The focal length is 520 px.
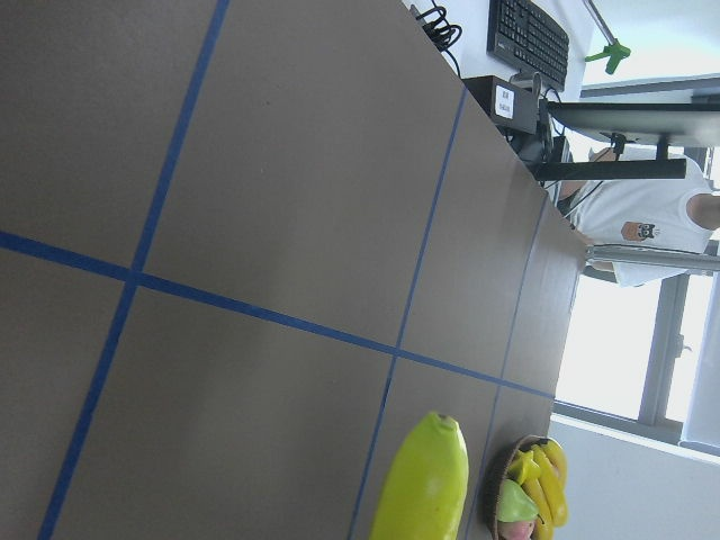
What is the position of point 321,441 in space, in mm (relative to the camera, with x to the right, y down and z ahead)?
(-46, 199, 614)

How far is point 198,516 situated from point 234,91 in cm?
38.3

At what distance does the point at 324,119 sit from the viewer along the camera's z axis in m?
0.55

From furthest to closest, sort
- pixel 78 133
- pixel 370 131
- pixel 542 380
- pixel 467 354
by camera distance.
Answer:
pixel 542 380 > pixel 467 354 > pixel 370 131 > pixel 78 133

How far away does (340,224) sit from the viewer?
1.939 ft

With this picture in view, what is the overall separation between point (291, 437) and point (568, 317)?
3.651 ft

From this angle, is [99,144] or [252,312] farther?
[252,312]

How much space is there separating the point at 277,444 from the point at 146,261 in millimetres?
254

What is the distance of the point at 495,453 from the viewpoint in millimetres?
1106

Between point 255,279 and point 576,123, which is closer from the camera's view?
point 255,279

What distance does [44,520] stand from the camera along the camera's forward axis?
14.36 inches

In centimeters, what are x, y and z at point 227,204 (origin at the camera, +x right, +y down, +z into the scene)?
(-11.7, -6.0, 46.0)

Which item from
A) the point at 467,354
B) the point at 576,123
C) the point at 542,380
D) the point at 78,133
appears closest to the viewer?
the point at 78,133

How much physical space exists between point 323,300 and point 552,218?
0.83 m

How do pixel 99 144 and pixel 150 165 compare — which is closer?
pixel 99 144

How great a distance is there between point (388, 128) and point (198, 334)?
34.7cm

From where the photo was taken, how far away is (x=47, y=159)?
338 millimetres

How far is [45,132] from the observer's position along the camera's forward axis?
33.5 cm

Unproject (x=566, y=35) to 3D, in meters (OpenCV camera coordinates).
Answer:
(0.549, -0.630, 1.387)

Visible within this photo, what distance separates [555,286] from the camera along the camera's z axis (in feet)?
4.33

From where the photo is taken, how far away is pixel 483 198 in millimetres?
896

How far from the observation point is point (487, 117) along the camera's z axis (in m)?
0.87

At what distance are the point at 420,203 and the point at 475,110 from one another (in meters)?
0.21
